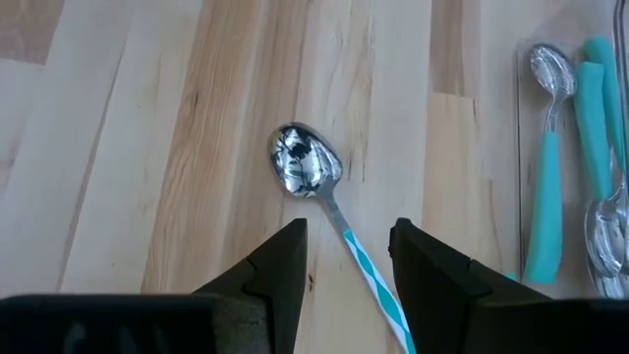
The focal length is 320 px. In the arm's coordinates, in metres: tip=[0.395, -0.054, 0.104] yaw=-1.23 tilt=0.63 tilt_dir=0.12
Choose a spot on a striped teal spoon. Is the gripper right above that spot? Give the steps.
Striped teal spoon: pixel (334, 210)
Where the gripper would land: (309, 248)
Error right in the image ≈ 0.016 m
Error up in the image ≈ 0.023 m
Image right, in the arm's axes = (cos(yaw), sin(yaw)) = (cos(-1.23), sin(-1.23)) = (0.334, -0.942)
Image up, in the arm's axes = (-sin(yaw), cos(yaw)) = (0.942, 0.334)
Move = error right × image right + error up × image up = 0.016 × (0.334, -0.942) + 0.023 × (0.942, 0.334) = (0.027, -0.007) m
New position = tip + move = (0.395, -0.054) + (0.027, -0.007) = (0.422, -0.061) m
Length of the move = √(0.027² + (-0.007)²) = 0.028 m
Lined up (within 0.02 m)? 0.028 ≥ 0.02, so no
